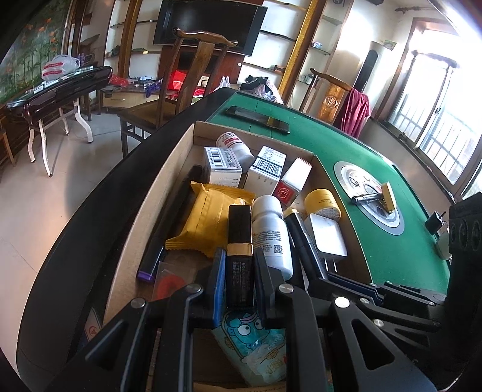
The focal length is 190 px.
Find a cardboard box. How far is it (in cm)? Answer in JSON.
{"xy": [263, 176], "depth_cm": 18.7}
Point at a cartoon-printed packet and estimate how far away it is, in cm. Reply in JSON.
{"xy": [256, 350], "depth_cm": 8.6}
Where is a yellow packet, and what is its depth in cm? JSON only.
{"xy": [205, 230], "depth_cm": 13.1}
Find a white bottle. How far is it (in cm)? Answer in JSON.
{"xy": [270, 232], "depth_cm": 14.0}
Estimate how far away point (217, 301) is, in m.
0.073
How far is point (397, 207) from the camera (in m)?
0.345
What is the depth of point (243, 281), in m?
0.103
